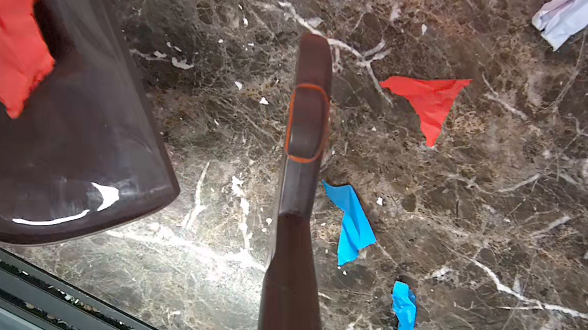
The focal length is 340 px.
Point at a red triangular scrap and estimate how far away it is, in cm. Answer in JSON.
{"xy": [431, 95], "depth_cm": 33.0}
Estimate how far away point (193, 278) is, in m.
0.365
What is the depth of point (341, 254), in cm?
35.2
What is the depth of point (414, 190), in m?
0.347
